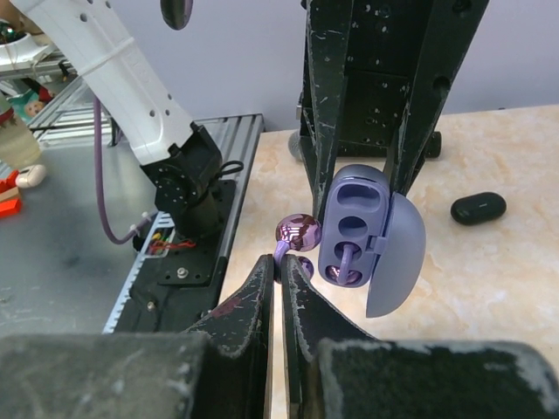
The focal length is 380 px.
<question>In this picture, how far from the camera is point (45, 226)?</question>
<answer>Maybe 61.1 centimetres.</answer>
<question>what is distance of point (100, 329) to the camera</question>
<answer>44.6 centimetres from the camera.</answer>
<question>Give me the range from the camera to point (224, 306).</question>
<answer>Around 9.4 centimetres.</answer>
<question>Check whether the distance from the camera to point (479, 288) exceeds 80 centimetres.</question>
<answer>No</answer>
